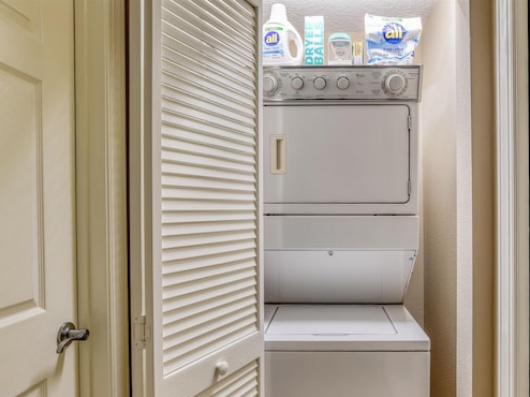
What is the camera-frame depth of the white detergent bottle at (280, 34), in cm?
203.1
